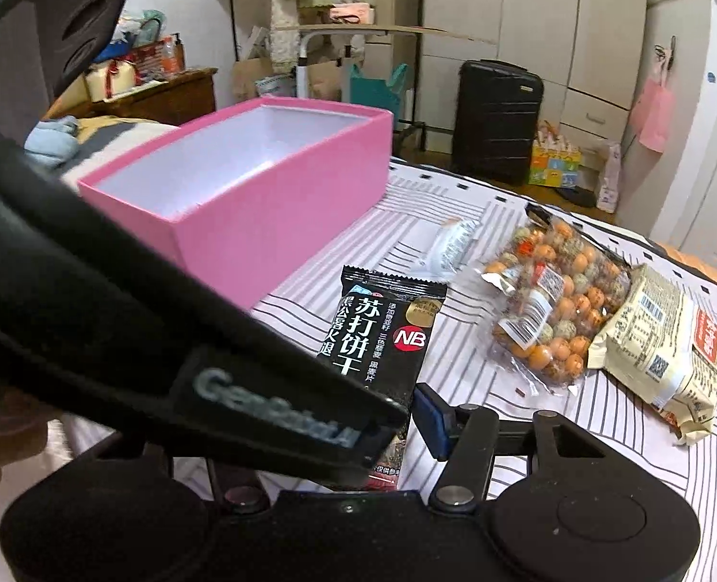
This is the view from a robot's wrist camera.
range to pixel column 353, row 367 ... 14 cm
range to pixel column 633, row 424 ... 19 cm
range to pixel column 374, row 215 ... 40 cm
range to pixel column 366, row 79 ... 130 cm
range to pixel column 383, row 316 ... 16 cm
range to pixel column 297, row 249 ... 31 cm
